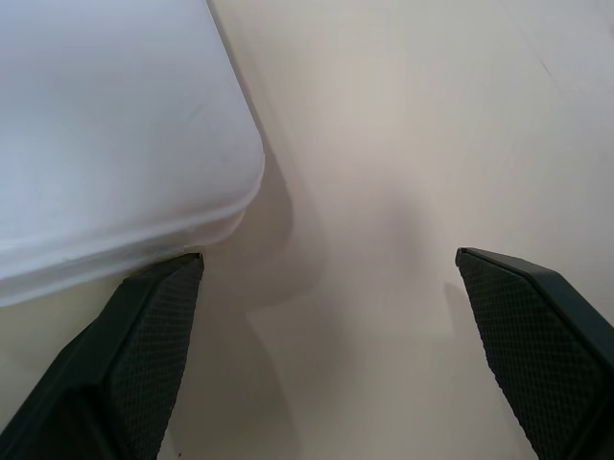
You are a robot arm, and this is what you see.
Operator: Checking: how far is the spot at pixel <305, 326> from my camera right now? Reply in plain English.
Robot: That's 10.3 centimetres.
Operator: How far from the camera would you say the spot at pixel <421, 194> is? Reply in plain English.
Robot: 13.4 centimetres.
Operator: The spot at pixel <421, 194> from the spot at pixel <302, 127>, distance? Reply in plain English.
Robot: Around 4.8 centimetres, point to point.
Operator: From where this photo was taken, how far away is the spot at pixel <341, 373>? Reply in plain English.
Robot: Its depth is about 10.1 centimetres.
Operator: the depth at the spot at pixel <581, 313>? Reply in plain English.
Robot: About 6.4 centimetres from the camera.
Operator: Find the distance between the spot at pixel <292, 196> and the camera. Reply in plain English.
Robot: About 11.6 centimetres from the camera.
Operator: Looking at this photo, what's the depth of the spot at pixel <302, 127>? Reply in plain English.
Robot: Around 12.7 centimetres.
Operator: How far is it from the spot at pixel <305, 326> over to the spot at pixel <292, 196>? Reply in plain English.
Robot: I get 3.9 centimetres.
